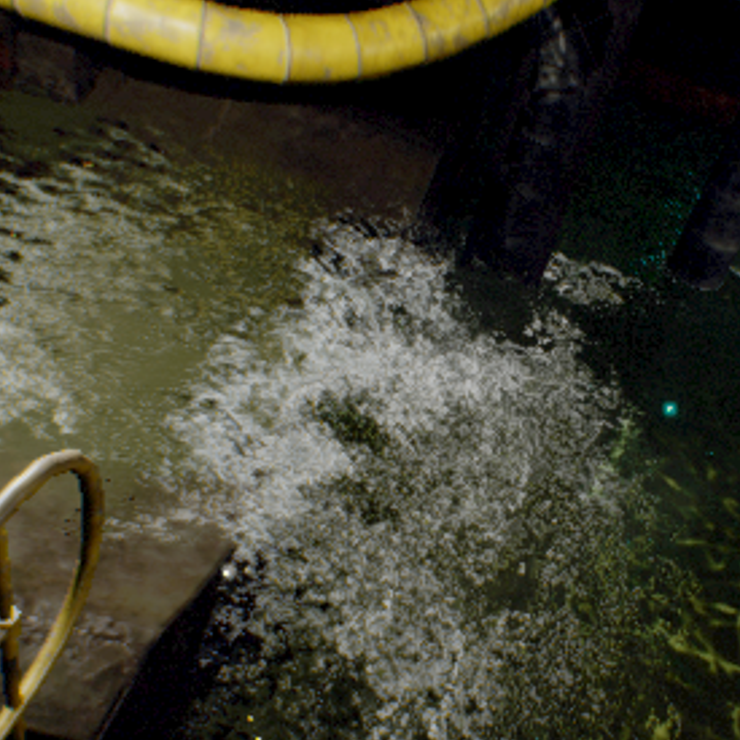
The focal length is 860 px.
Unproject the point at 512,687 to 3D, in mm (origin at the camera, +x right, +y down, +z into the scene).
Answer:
(1562, 3427, 9034)

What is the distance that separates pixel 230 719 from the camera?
7.48 meters

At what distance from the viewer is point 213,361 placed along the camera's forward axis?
16.6ft

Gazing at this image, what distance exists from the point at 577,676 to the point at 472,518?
2346mm

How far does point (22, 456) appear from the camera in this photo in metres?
3.85

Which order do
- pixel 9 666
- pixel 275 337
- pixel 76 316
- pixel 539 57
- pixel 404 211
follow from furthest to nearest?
pixel 539 57 → pixel 404 211 → pixel 275 337 → pixel 76 316 → pixel 9 666

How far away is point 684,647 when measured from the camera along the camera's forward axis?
10.0 metres

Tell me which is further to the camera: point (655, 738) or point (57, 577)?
point (655, 738)

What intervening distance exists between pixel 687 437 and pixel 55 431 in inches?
438

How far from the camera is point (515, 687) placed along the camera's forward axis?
9044mm

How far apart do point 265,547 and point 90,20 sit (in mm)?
3287

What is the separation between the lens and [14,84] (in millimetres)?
6020

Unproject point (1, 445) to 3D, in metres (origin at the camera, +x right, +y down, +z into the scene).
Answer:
(-1.46, 0.32, 3.88)

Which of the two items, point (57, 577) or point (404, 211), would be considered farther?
point (404, 211)

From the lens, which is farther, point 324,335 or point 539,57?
point 539,57

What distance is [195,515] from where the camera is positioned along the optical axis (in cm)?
374

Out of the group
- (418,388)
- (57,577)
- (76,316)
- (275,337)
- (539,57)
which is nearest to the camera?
(57,577)

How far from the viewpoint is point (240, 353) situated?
5.18 meters

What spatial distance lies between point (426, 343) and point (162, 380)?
755 centimetres

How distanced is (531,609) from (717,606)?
2832mm

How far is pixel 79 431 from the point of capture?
4.03m

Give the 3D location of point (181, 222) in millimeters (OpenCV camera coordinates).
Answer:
(-1085, -888, 5598)

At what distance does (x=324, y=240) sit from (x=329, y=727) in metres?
4.72
